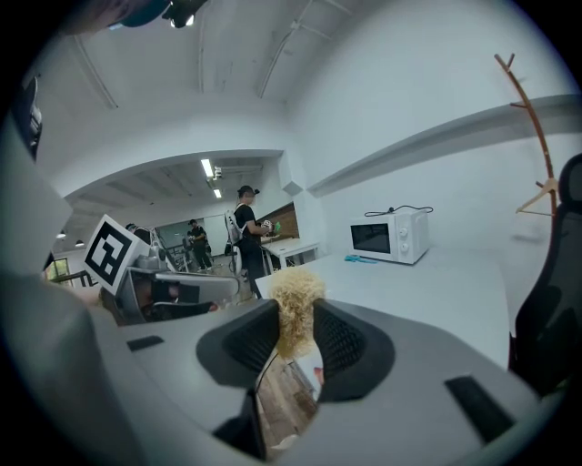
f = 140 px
need distance pixel (271, 112) to the scrubber near (295, 297)
(in m) Format: JSON
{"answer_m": 2.51}
Where along the depth axis is the scrubber near (295, 297), counting from the camera? (in m) Format: JSON
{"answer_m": 0.10}
Relative to the camera, is pixel (216, 191) nearer than pixel (265, 139)? Format: JSON
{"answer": false}
What distance is pixel (244, 179) from the camera at? (in m) Format: JSON
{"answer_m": 4.67}
Where along the depth axis is pixel (171, 205), counting from the camera? (in m) Format: JSON
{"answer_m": 4.27}
depth of pixel (303, 261)
(in m) Format: JSON
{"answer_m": 2.22}
